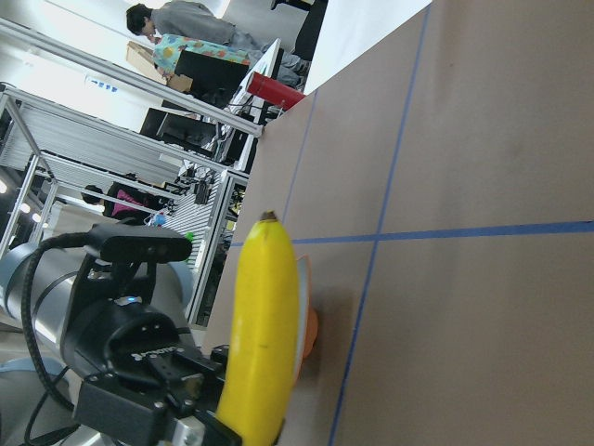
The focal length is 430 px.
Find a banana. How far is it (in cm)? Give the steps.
Position in the image: (263, 348)
Endpoints: (232, 324), (297, 334)
Apparent span = √((297 - 232)² + (334 - 324)²) = 66 px
Physical span ≈ 4.5 cm
Depth = focal length · physical span / apparent span = 430 · 4.5 / 66 = 29.3 cm
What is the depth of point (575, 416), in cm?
32.9
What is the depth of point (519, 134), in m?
0.461
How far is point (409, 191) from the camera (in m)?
0.604
